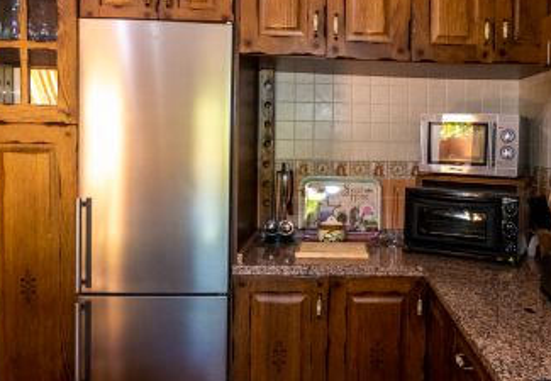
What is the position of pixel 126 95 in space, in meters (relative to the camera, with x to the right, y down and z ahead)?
(-0.56, -0.37, 2.11)

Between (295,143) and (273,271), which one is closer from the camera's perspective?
(273,271)

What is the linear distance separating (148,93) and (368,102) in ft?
3.66

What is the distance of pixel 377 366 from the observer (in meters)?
2.19

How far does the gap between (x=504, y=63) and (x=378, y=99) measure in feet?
2.35

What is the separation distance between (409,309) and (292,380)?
0.57 meters

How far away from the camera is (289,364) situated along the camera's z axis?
7.33 feet

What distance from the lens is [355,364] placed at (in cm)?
220

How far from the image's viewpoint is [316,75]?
105 inches

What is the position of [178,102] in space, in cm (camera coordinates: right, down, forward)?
(-36, -35, 209)

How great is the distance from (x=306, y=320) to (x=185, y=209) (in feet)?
2.19

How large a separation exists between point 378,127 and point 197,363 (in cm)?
139

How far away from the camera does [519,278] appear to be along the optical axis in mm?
1872

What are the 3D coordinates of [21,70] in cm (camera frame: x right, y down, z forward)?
(-100, -49, 227)

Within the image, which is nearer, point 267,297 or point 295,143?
point 267,297

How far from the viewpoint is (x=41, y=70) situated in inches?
89.5

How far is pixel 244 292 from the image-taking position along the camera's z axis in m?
2.21

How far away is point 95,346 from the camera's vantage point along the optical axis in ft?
7.32

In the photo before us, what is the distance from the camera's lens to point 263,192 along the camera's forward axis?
2.71m

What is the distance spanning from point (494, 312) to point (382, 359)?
0.77 m
